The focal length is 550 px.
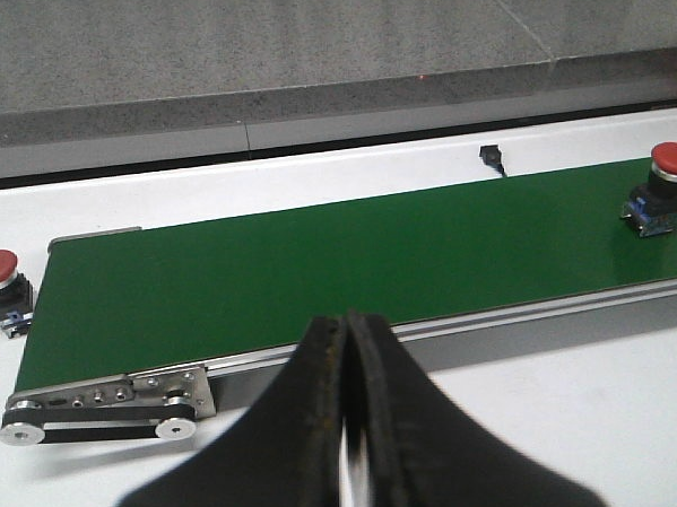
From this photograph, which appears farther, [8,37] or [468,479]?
[8,37]

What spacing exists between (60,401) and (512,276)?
0.343m

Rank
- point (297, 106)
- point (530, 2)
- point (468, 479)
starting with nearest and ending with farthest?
point (468, 479), point (297, 106), point (530, 2)

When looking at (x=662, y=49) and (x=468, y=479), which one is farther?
(x=662, y=49)

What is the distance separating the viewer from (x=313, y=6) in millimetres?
772

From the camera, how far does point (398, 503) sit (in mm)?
65

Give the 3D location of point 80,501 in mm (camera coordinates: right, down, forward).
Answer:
(-181, 174, 403)

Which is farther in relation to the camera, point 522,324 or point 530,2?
point 530,2

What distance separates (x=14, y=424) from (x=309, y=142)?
1.439 ft

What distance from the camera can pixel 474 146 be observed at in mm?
688

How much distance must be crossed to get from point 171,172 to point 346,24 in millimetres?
303

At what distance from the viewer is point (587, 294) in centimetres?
43.1

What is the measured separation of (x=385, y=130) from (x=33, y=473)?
0.502 m

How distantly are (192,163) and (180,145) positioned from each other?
1.18 inches

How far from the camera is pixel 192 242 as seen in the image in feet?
1.586

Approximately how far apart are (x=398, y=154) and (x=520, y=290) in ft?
0.972

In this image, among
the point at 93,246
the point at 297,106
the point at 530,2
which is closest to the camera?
the point at 93,246

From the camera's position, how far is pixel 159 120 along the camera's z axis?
620 millimetres

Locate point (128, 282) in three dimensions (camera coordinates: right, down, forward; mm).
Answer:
(-169, 23, 452)

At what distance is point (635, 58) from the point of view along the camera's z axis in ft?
2.179

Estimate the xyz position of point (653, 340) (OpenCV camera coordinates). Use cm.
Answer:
(27.0, 7.4, 48.1)

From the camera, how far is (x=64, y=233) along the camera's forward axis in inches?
23.43

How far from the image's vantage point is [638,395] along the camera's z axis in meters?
0.447
